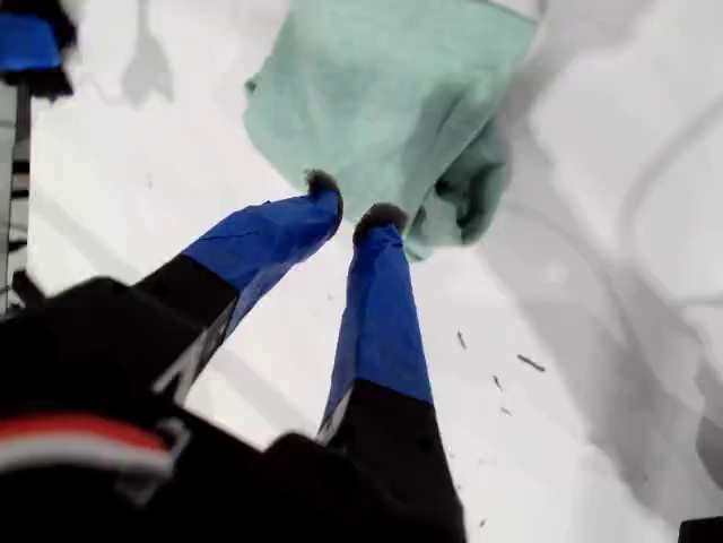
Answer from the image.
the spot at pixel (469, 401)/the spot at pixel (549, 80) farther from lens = spot at pixel (469, 401)
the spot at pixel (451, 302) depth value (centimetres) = 36.1
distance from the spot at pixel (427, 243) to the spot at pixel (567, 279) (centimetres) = 8.7
